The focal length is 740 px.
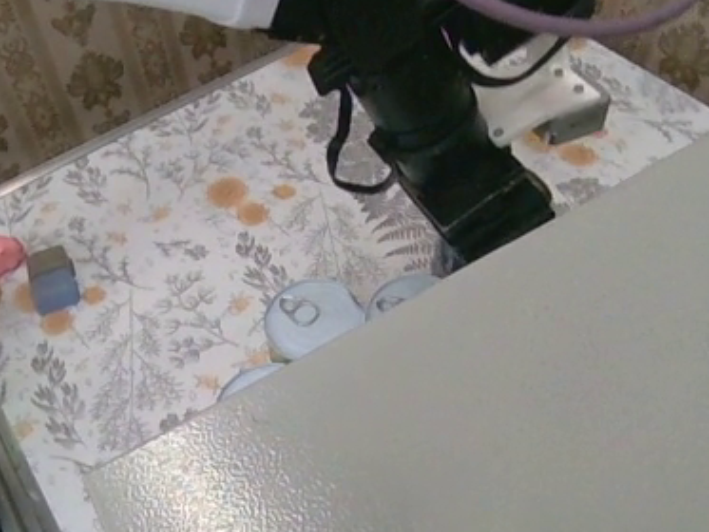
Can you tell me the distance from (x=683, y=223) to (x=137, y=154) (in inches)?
25.03

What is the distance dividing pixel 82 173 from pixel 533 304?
25.27 inches

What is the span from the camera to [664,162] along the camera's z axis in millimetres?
225

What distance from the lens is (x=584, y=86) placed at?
46.8 centimetres

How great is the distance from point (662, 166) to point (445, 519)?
125mm

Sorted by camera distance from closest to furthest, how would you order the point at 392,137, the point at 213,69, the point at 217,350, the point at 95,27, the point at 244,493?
the point at 244,493
the point at 392,137
the point at 217,350
the point at 95,27
the point at 213,69

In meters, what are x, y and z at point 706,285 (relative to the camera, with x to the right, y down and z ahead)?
(0.088, 0.005, 0.197)

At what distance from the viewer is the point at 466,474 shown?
0.166 meters

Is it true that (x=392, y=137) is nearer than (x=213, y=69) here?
Yes

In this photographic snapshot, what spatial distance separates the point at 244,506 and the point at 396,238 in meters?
0.519

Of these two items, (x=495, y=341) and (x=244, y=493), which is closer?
(x=244, y=493)

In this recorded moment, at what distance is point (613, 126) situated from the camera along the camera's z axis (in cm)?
75.1

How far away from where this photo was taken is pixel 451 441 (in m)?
0.171

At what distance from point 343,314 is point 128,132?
14.78 inches

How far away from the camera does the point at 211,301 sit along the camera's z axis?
63.3cm

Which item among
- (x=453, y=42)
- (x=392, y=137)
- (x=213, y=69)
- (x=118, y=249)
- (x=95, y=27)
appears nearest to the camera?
(x=453, y=42)

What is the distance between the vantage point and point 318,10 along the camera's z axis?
0.342 metres

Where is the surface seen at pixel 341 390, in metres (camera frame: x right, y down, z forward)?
(-0.003, 0.030, 0.180)

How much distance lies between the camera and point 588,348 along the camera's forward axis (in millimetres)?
186

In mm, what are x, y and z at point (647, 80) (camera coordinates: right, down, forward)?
(294, -187, 793)

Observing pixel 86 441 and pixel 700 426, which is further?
pixel 86 441

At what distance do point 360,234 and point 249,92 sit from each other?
240 millimetres

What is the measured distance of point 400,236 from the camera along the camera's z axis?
2.206 ft
